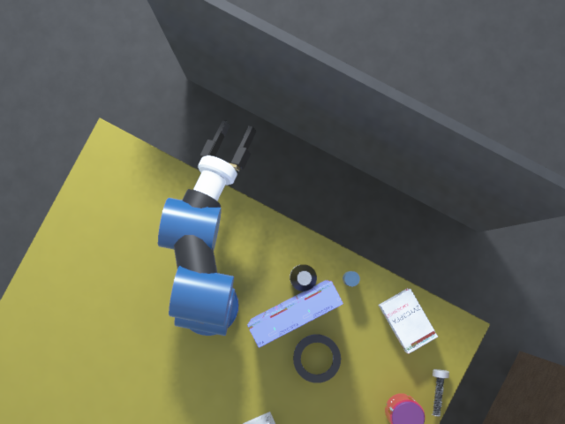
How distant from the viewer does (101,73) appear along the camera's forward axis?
3257 millimetres

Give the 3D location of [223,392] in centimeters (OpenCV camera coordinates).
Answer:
(-13.7, 42.2, 234.9)

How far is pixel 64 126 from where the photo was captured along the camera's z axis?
324.7 centimetres

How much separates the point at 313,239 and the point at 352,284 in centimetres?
15.7

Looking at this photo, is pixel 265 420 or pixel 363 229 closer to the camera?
pixel 265 420

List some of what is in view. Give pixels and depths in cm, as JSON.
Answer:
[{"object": "bottle", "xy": [303, 277], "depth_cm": 213.4}]

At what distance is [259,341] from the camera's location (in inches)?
81.80

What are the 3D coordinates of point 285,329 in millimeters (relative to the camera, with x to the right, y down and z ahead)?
(6, 244, 2079)

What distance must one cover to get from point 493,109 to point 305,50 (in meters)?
1.406

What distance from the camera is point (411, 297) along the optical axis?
2.299 metres

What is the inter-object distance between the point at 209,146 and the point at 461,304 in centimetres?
132.9

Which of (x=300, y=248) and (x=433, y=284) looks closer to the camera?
(x=300, y=248)

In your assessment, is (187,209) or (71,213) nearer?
(187,209)

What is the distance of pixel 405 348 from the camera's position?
229.2cm

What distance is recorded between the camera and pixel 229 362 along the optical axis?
235.3 centimetres

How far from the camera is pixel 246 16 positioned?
6.560 feet

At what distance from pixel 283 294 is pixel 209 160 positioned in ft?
1.345

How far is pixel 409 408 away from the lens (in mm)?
2210
